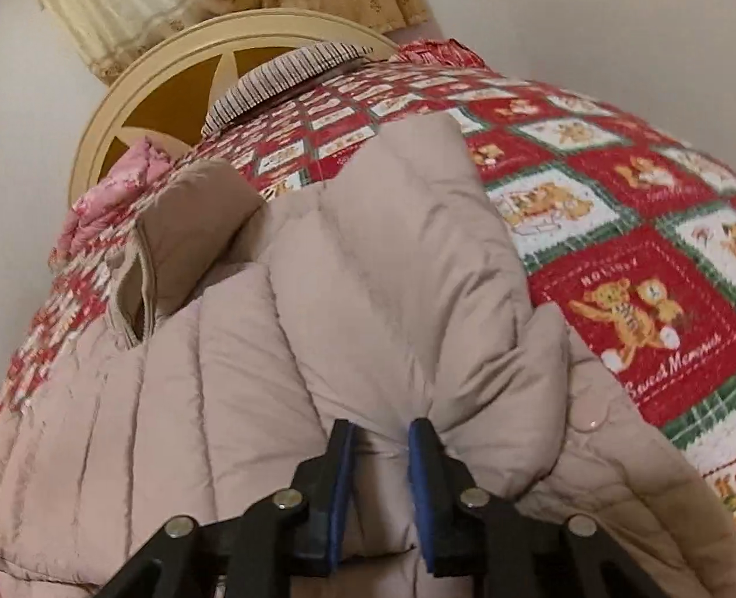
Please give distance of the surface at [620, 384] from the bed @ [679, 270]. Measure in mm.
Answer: 73
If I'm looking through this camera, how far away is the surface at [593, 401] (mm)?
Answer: 93
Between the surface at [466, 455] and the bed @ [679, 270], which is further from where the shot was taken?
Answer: bed @ [679, 270]
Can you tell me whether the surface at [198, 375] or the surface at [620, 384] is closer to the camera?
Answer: surface at [620, 384]
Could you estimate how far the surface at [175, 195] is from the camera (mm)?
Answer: 190
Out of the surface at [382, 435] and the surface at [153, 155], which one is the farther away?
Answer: surface at [153, 155]
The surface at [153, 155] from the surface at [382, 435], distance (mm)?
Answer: 1505
